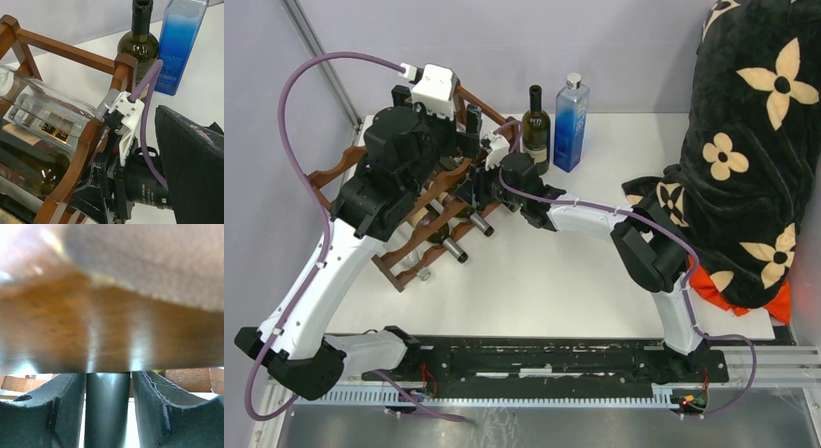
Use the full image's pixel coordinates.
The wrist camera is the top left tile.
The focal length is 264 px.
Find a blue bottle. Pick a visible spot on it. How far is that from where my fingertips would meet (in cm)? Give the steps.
Where the fingertips would meet: at (77, 111), depth ≈ 14.9 cm
Blue bottle: at (182, 29), depth ≈ 44.2 cm
Ahead = object depth - fingertip depth = 44.2 - 14.9 = 29.3 cm
Right of the fingertips ≈ 17.4 cm
Down from the fingertips ≈ -10.1 cm
Distance = sqrt(ahead^2 + right^2 + down^2) = sqrt(29.3^2 + 17.4^2 + (-10.1)^2) = 35.5 cm
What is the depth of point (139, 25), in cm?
40.4
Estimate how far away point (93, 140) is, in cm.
31.0
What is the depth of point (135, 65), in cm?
35.1
